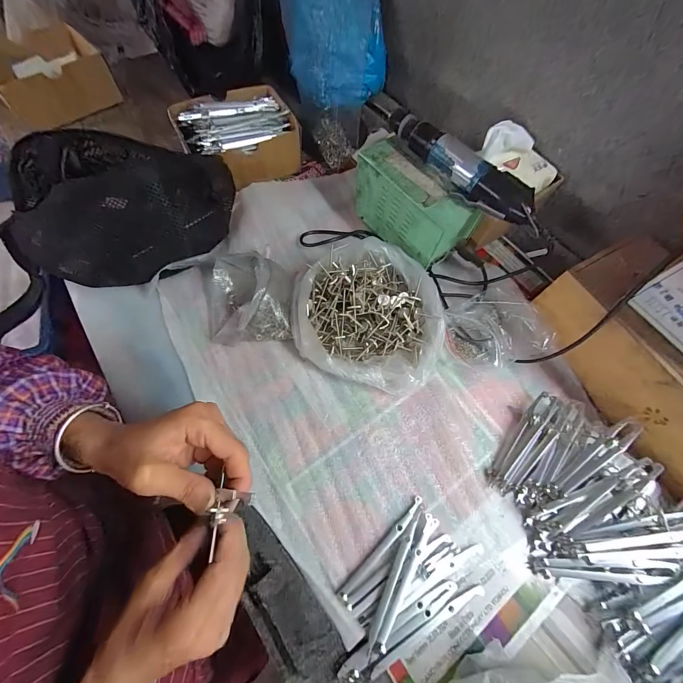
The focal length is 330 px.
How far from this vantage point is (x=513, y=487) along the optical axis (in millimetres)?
345

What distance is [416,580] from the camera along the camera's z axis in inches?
11.99

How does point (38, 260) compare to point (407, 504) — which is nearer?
point (407, 504)

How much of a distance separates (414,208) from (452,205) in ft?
0.144

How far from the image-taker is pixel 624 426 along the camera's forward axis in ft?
1.119

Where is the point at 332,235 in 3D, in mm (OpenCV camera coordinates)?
(-13, -155, 472)

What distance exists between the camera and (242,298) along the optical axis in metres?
0.423

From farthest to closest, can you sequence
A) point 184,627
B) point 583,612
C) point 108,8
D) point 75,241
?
point 108,8
point 75,241
point 583,612
point 184,627

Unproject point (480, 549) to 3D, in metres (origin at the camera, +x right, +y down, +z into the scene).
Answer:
(0.138, 0.207, 0.323)

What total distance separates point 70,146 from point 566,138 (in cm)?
61.1

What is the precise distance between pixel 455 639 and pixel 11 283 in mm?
864

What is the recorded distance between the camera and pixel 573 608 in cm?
30.8

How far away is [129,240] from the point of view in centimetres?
38.0

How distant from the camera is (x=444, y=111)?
1.773ft

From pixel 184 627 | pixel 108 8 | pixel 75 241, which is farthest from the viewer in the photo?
pixel 108 8

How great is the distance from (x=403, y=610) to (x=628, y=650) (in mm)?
199

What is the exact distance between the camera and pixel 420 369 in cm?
36.6

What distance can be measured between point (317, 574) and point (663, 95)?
609mm

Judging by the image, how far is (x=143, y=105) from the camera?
573 millimetres

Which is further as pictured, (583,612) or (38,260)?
(38,260)

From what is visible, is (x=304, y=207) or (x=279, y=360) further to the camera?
(x=304, y=207)

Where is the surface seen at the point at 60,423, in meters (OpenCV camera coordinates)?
(-0.222, 0.064, 0.257)

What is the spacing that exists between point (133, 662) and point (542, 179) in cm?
63.7
